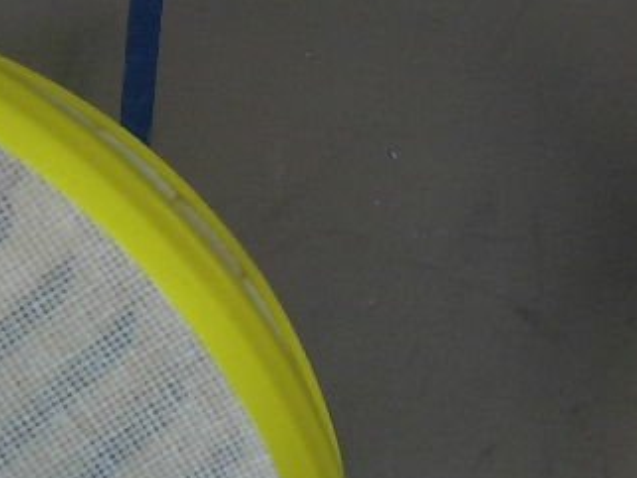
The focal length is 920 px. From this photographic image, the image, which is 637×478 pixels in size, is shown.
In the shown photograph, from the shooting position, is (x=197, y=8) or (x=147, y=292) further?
(x=197, y=8)

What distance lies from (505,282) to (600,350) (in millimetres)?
39

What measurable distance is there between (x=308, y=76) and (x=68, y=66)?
74mm

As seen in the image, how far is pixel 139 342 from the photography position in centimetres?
15.0

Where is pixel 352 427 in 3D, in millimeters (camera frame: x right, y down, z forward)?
(11, 62, 302)

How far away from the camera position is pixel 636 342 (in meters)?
0.304

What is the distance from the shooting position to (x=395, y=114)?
0.293m

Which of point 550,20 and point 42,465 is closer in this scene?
point 42,465

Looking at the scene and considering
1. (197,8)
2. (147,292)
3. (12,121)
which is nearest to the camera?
(12,121)

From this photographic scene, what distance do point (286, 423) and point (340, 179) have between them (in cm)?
19.4

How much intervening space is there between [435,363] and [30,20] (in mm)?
167

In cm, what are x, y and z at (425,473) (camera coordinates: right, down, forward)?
(3.6, 7.8, 30.5)

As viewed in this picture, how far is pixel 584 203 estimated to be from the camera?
29.9cm

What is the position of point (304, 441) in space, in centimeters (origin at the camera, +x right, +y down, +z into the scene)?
(-0.2, 2.3, 10.6)

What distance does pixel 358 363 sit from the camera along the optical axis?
30.0 cm

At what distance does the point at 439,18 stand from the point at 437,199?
2.18 inches

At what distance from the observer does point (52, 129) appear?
95mm

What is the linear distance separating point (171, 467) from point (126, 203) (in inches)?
2.77

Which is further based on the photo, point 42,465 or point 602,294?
point 602,294

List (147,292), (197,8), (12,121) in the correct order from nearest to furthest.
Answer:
(12,121) → (147,292) → (197,8)

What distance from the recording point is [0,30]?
284mm

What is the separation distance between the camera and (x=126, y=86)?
0.288 metres

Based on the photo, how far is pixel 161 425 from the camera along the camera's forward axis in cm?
15.2
